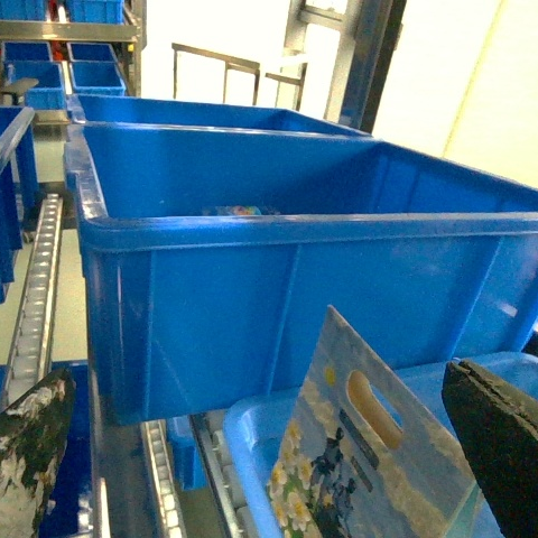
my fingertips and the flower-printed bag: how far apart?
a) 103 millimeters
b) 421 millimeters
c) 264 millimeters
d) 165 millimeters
d) 165 millimeters

